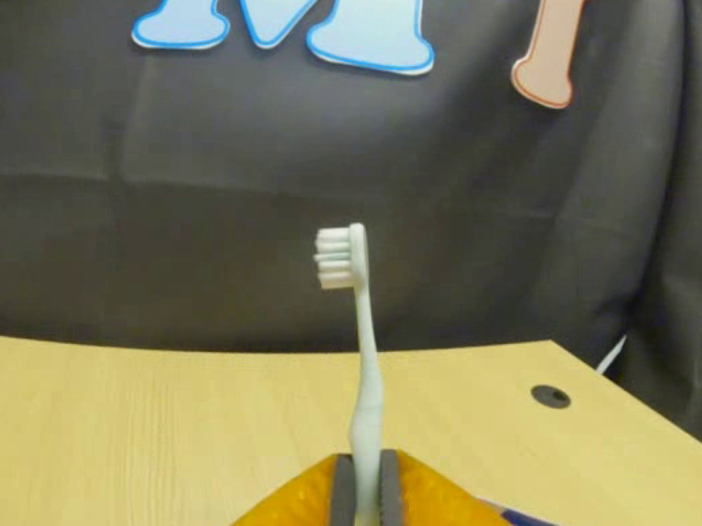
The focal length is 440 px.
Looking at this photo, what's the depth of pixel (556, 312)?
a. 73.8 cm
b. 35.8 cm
a

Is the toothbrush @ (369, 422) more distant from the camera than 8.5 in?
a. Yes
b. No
b

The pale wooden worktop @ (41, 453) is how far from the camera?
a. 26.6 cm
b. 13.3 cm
a

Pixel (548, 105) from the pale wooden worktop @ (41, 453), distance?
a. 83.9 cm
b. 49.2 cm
a

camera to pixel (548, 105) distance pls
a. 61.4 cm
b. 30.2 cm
a

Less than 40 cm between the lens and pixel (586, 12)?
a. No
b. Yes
a

